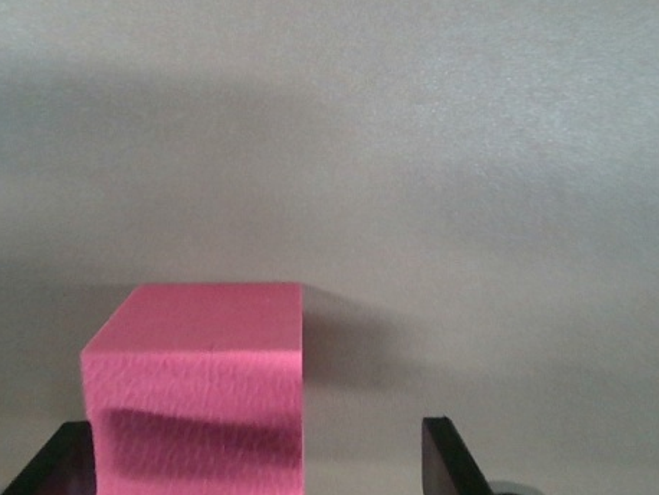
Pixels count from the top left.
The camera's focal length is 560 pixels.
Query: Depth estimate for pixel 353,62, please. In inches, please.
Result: 7.3 inches.
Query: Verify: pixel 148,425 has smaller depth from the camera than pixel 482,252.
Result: Yes.
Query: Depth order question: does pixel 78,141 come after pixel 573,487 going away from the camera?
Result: No.
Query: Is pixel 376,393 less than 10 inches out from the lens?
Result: Yes.
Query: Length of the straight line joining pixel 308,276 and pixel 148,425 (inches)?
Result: 3.0 inches.
